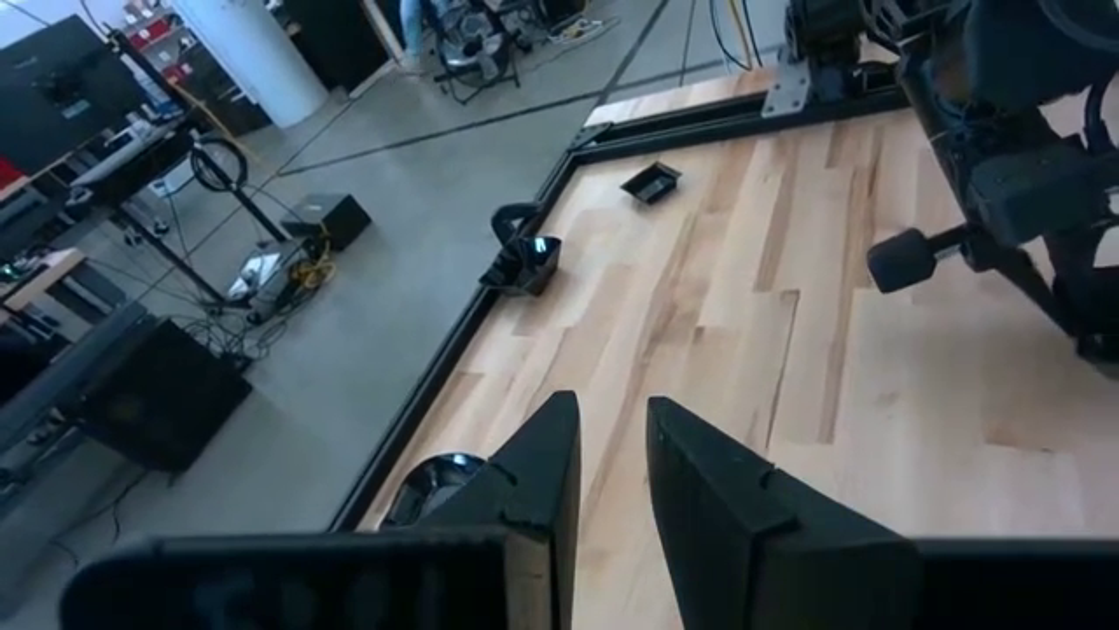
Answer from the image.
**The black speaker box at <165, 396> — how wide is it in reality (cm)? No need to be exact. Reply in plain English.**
The real width of the black speaker box at <165, 396> is roughly 49 cm.

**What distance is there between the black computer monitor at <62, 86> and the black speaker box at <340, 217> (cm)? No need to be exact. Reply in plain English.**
The vector from the black computer monitor at <62, 86> to the black speaker box at <340, 217> has a length of 131 cm.

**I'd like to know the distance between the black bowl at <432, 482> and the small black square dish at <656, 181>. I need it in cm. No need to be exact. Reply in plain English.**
Taking depth into account, the black bowl at <432, 482> and the small black square dish at <656, 181> are 45 cm apart.

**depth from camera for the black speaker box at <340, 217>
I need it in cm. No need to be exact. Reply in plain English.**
From where the picture was taken, the black speaker box at <340, 217> is about 333 cm away.

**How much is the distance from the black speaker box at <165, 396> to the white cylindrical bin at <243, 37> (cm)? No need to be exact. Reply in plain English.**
The real-world distance between the black speaker box at <165, 396> and the white cylindrical bin at <243, 37> is approximately 385 cm.

